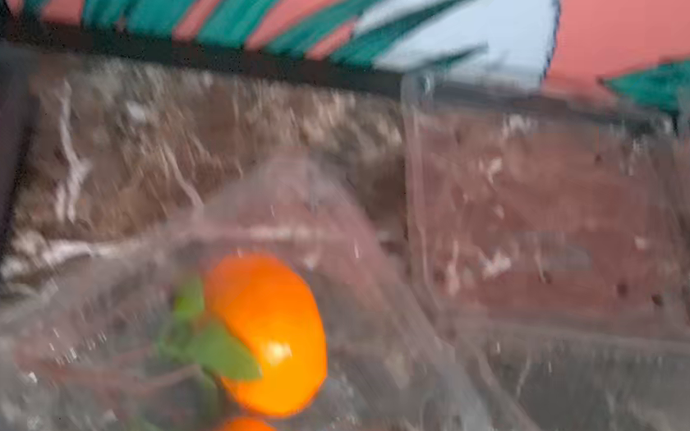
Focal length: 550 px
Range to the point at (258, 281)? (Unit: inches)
That's 8.4 inches.
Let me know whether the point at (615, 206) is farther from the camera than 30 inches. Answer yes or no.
no
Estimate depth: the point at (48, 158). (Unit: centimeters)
Depth: 24.5 centimeters.
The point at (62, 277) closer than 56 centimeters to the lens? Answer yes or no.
yes
